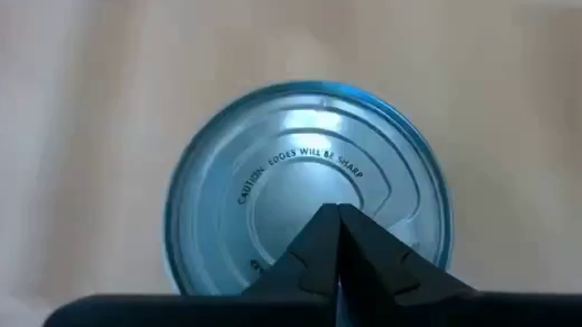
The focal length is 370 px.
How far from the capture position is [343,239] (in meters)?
0.086

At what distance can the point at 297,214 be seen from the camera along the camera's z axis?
4.97 inches

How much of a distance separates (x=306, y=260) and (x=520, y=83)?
0.127 meters

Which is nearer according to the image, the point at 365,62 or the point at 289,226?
the point at 289,226

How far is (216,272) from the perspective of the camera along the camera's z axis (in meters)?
0.125

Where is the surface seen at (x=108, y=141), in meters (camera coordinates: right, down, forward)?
(-0.070, -0.009, 0.142)

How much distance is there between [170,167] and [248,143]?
33 mm

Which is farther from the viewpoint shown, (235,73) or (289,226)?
(235,73)

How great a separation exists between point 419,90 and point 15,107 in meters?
0.159

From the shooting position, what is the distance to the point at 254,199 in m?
0.128

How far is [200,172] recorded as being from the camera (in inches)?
5.12

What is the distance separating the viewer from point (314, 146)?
12.8cm

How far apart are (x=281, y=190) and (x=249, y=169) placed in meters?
0.013

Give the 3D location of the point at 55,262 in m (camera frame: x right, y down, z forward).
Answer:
(-0.084, 0.035, 0.133)

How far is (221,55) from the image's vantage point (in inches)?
5.84

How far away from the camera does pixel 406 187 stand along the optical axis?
127mm
